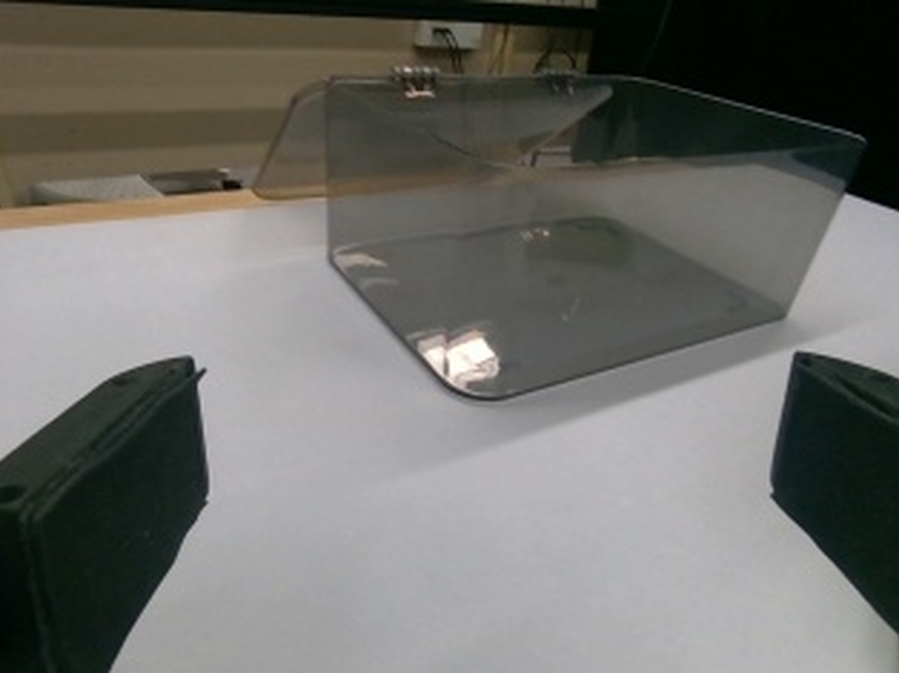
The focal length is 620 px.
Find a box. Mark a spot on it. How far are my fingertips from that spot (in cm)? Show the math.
Where the fingertips would meet: at (477, 385), depth ≈ 11.4 cm
Box: at (576, 219), depth ≈ 22.5 cm
Forward = object depth − fingertip depth = 22.5 − 11.4 = 11.1 cm
Right of the fingertips ≈ 4.5 cm
Down from the fingertips ≈ -5.3 cm
Straight-line distance = √(forward² + right² + down²) = √(11.1² + 4.5² + (-5.3)²) = 13.1 cm
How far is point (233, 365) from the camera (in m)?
0.266
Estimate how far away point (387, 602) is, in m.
0.174
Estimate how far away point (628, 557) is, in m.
0.195
